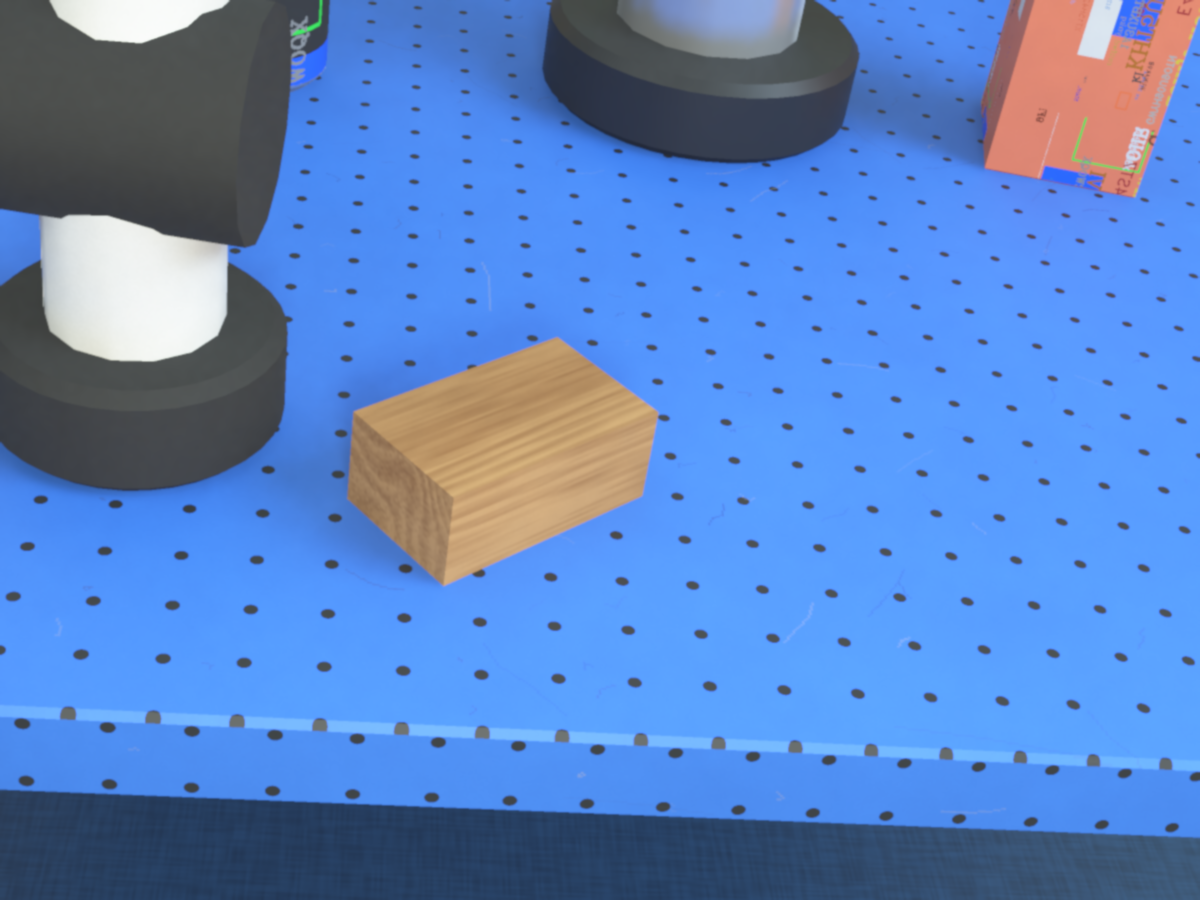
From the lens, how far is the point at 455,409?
20.09 inches

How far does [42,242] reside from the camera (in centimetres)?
49.8

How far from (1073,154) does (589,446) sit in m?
0.334

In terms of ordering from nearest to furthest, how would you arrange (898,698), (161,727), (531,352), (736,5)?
(161,727) → (898,698) → (531,352) → (736,5)

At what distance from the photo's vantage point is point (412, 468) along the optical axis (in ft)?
1.604

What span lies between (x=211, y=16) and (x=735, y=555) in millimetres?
209

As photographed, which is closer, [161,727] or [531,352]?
[161,727]

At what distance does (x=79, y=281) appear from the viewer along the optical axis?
0.488 metres

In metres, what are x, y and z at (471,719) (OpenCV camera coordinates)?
(-0.033, 0.069, 0.457)

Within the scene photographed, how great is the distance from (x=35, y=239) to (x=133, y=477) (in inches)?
5.76

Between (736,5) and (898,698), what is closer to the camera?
(898,698)

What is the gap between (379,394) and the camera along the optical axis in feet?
1.854

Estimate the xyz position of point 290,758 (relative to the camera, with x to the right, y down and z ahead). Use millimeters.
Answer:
(-78, 78, 454)

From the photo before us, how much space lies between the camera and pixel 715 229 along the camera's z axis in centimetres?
68.2

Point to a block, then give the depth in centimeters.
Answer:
[499,457], 49.5 centimeters

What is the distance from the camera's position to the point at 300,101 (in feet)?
2.360

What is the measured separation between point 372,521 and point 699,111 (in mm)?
270

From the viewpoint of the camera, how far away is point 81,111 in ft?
1.477
